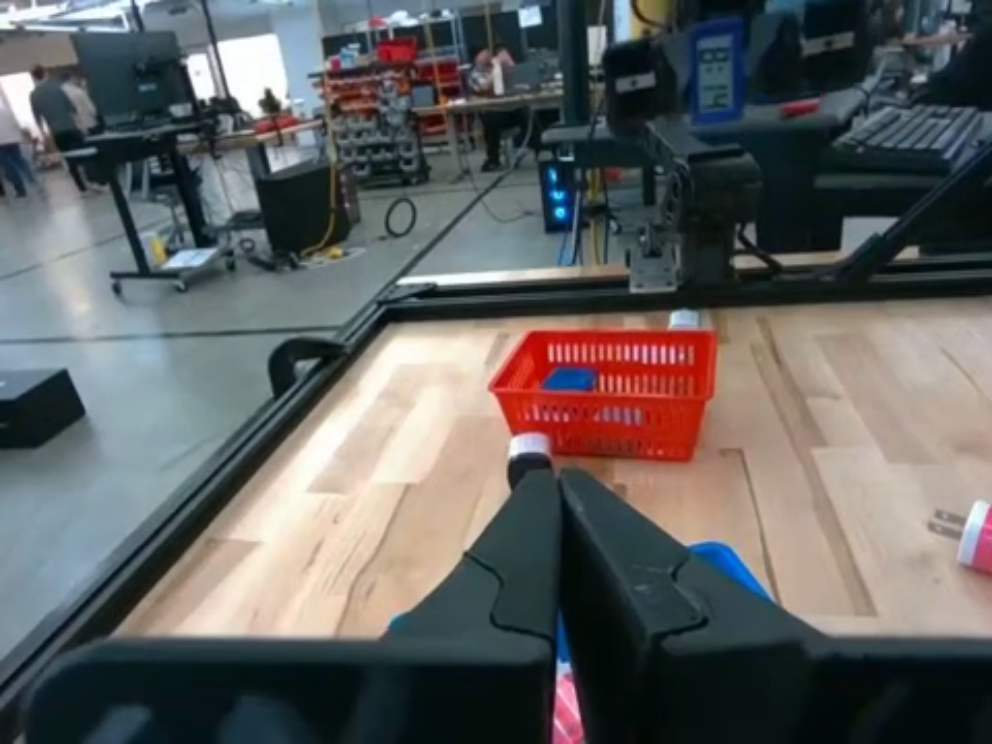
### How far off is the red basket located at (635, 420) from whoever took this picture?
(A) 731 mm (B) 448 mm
(B)

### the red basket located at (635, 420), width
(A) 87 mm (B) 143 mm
(B)

